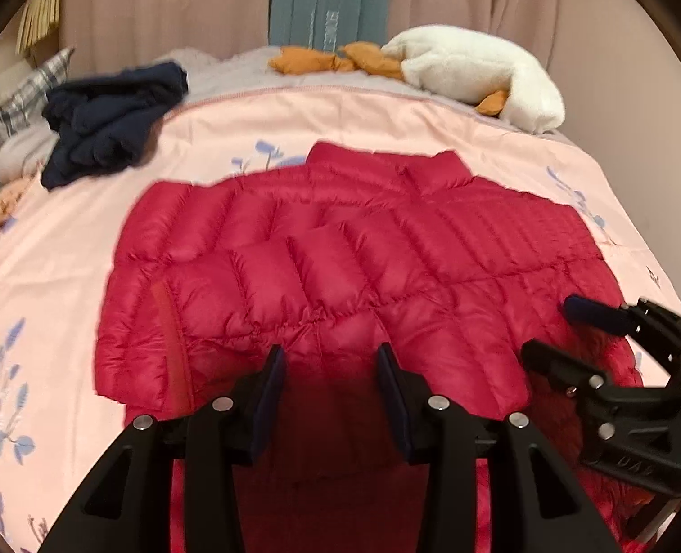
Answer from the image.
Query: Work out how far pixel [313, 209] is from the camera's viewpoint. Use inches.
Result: The range from the camera to pixel [313, 209] is 7.5 in.
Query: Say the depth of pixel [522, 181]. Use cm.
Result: The estimated depth of pixel [522, 181] from the camera is 37.2 cm.
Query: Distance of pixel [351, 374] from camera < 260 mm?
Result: yep
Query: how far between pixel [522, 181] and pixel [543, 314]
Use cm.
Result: The distance from pixel [522, 181] to pixel [543, 314] is 35.1 cm.
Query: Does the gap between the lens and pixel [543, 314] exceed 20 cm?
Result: nope
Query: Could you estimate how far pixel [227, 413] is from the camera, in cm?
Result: Along the camera's viewing axis, pixel [227, 413] is 6.6 cm out.
